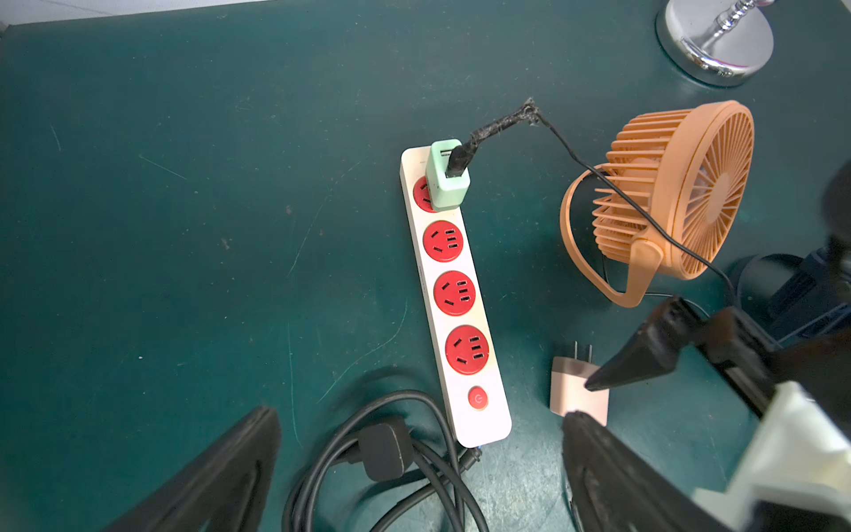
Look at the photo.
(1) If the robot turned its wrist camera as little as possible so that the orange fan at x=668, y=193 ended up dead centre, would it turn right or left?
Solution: Right.
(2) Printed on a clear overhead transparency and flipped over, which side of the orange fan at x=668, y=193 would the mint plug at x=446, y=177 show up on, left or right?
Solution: Right.
